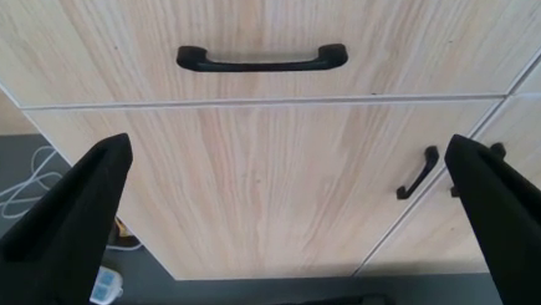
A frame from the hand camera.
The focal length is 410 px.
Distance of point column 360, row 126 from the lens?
approximately 16.3 in

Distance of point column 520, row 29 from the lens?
approximately 12.1 in

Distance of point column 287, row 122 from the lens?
approximately 16.0 in

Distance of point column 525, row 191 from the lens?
approximately 4.0 in

